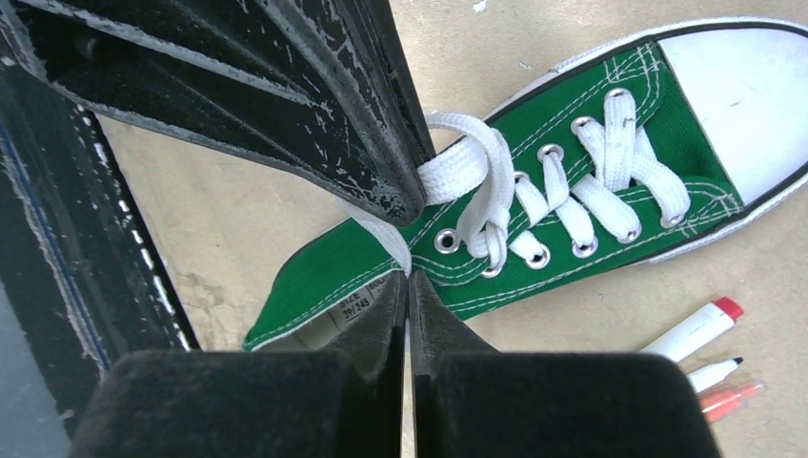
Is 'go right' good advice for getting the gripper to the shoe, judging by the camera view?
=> yes
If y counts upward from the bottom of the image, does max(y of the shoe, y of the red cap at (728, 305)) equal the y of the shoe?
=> yes
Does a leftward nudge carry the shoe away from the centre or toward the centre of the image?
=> toward the centre
